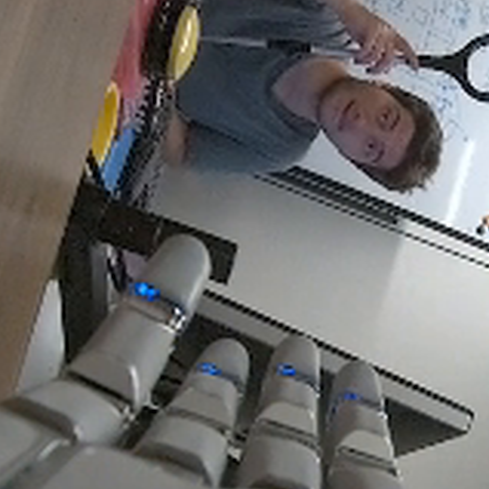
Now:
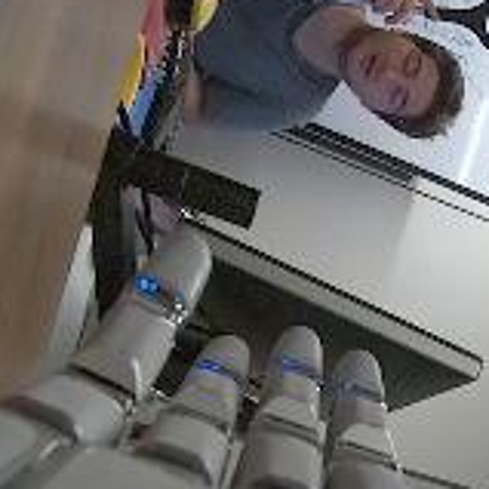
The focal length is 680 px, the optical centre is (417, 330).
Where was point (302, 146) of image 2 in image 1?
[287, 189]
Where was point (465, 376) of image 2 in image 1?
[456, 429]
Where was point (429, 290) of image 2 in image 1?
[417, 332]
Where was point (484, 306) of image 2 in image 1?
[473, 346]
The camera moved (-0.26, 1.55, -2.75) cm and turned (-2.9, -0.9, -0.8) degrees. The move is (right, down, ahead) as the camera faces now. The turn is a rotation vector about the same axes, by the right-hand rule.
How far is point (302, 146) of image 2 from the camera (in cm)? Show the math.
Match in image 1: (287, 189)
Lens distortion: small, but non-square pixels can throw off triangulation
Estimated depth: about 227.7 cm
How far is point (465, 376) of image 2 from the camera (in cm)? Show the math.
Match in image 1: (456, 429)
Lens distortion: small, but non-square pixels can throw off triangulation
Estimated depth: about 81.2 cm
